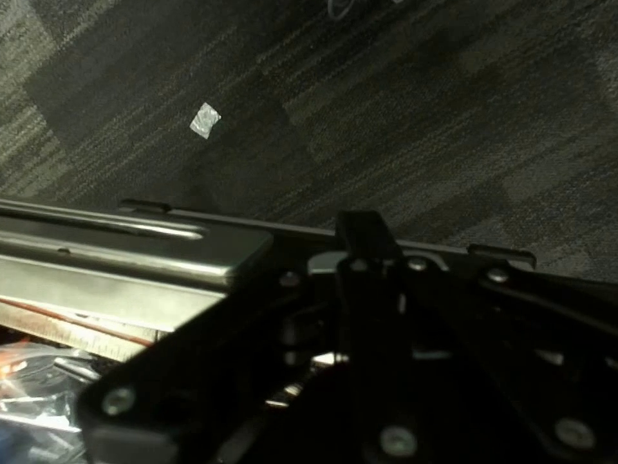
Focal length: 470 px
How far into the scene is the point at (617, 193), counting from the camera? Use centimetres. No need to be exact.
85cm
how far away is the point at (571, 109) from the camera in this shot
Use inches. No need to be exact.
33in
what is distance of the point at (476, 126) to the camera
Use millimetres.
875mm
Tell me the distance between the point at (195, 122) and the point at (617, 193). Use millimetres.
812mm
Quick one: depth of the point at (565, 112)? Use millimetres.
840mm
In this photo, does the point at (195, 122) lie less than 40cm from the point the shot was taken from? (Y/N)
N
